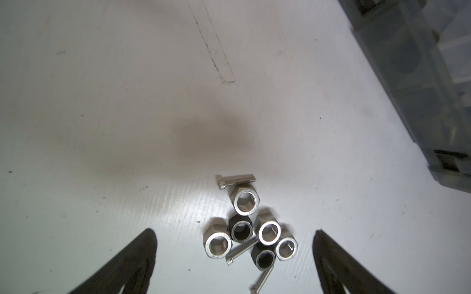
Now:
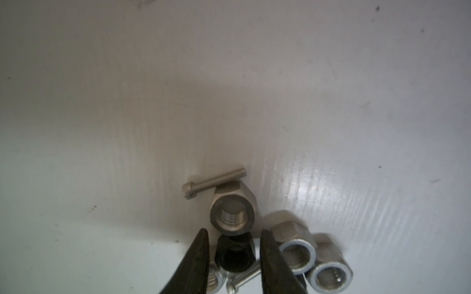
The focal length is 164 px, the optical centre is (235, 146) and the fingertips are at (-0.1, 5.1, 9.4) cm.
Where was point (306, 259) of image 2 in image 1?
[275, 234]
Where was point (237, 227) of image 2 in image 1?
[245, 212]
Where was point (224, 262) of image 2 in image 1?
[234, 233]
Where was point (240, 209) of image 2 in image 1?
[248, 201]
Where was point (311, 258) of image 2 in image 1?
[279, 233]
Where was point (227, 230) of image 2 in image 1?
[239, 213]
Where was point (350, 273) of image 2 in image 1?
[297, 245]
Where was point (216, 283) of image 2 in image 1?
[226, 247]
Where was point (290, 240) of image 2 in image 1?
[269, 221]
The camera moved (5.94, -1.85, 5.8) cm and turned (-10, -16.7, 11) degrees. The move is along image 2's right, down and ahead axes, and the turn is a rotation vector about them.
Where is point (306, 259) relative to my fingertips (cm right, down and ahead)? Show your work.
Match in image 1: (275, 234)
Lens distortion: small
Corrected for the turn = (275, 234) rotated by (10, 16.7, -11) degrees = (341, 195)
Shift in y = 195 - 259 = -64 px
Pixels from centre = 195 - 146 = 49 px
Depth = (focal length * move down - pixels from centre * move ahead) / shift = (164 * (-1.85) - 49 * 5.8) / (-64) = (-303.4 - 284.2) / (-64) = -587.6 / (-64) = 9.2 cm
Right of the camera: about 4.0 cm
Down from the camera: about 5.9 cm
Offset = (right, down, depth) - fingertips = (4.0, 5.9, 9.2) - (-0.1, 5.1, 9.4) = (4.1, 0.8, -0.2) cm
Between the fingers? maybe
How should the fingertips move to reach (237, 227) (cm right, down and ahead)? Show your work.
Match in image 1: (245, 212)
Lens distortion: small
Corrected for the turn = (245, 212) rotated by (10, 16.7, -11) degrees = (304, 176)
Shift in x = 304 - 237 = 67 px
Pixels from centre = 304 - 235 = 69 px
Depth = (focal length * move right - pixels from centre * move ahead) / shift = (164 * 5.94 - 69 * 5.8) / 67 = (974.16 - 400.2) / 67 = 573.96 / 67 = 8.6 cm
Right of the camera: about 0.1 cm
Down from the camera: about 3.9 cm
Offset = (right, down, depth) - fingertips = (0.1, 3.9, 8.6) - (-0.1, 5.1, 9.4) = (0.2, -1.2, -0.8) cm
Between the fingers? maybe
